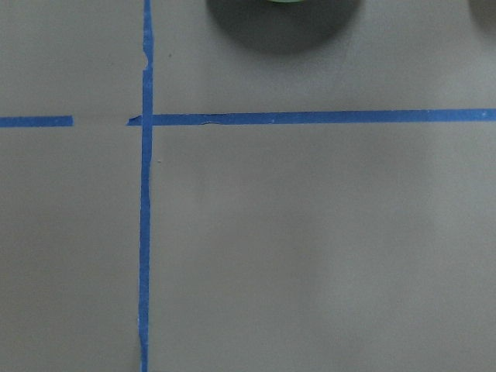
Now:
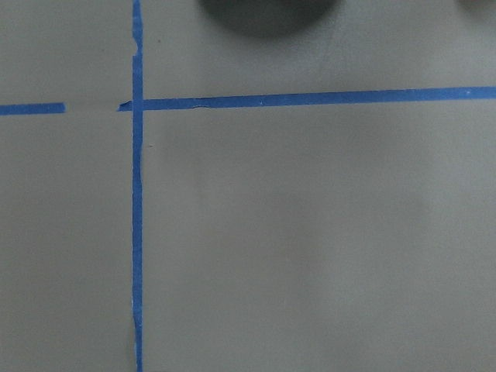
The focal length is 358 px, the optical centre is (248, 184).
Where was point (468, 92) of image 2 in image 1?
[484, 114]
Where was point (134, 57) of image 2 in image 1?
[144, 71]
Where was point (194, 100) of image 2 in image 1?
[204, 116]
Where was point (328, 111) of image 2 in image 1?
[341, 130]
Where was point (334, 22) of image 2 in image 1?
[348, 40]
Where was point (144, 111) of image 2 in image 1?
[154, 127]
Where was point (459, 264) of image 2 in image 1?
[472, 288]
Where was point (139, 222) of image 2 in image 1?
[147, 238]
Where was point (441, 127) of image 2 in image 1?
[456, 149]
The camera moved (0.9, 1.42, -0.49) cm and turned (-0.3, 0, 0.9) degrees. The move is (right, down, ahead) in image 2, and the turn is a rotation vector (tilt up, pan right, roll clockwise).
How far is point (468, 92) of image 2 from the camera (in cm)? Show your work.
In image 1: (484, 114)
Lens distortion: small
Corrected for the turn = (484, 114) rotated by (0.3, 0, -0.9) degrees = (483, 108)
Parallax in y = 108 − 92 = 16 px
Pixels from centre = 108 − 184 = -76 px
Depth = (focal length × move down − pixels from centre × move ahead) / parallax = (358 × 1.42 − (-76) × (-0.49)) / 16 = (508.36 − 37.24) / 16 = 471.12 / 16 = 29.4 cm
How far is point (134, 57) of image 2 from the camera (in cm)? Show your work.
In image 1: (144, 71)
Lens distortion: small
Corrected for the turn = (144, 71) rotated by (0.3, 0, -0.9) degrees = (142, 71)
Parallax in y = 71 − 57 = 14 px
Pixels from centre = 71 − 184 = -113 px
Depth = (focal length × move down − pixels from centre × move ahead) / parallax = (358 × 1.42 − (-113) × (-0.49)) / 14 = (508.36 − 55.37) / 14 = 452.99 / 14 = 32.4 cm
